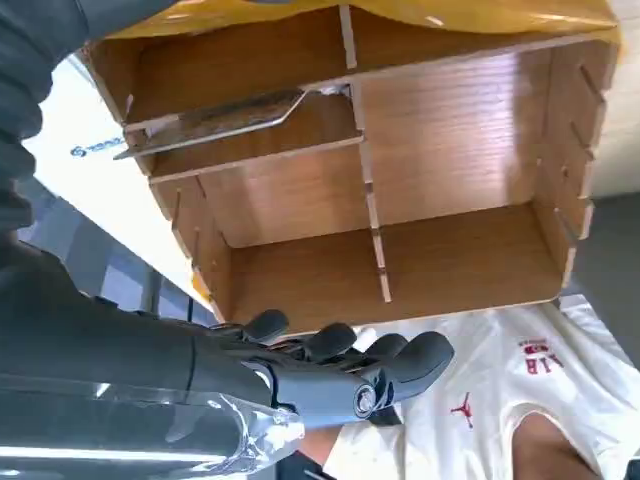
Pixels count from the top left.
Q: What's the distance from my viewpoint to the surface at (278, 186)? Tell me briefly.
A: Depth: 254 millimeters.
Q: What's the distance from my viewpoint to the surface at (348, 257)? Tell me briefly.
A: Depth: 266 millimeters.
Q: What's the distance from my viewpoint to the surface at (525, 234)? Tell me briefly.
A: Depth: 253 millimeters.
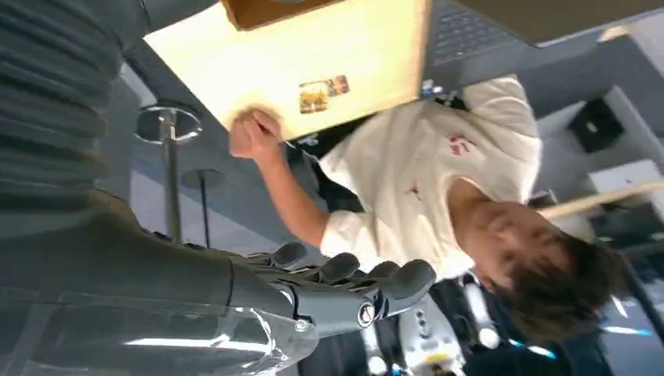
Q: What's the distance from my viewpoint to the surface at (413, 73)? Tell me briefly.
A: Depth: 638 millimeters.
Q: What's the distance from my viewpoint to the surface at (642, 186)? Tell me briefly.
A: Depth: 2325 millimeters.
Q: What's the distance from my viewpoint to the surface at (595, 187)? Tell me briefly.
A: Depth: 2392 millimeters.
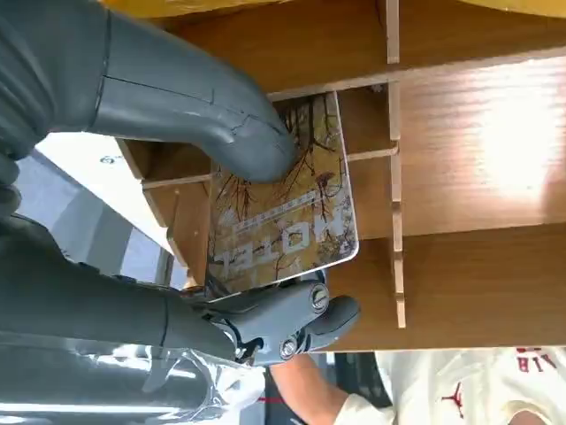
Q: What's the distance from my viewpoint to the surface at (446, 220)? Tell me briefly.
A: Depth: 226 millimeters.
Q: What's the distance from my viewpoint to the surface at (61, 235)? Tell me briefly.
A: Depth: 1191 millimeters.
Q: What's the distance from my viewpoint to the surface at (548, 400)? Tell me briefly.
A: Depth: 627 millimeters.
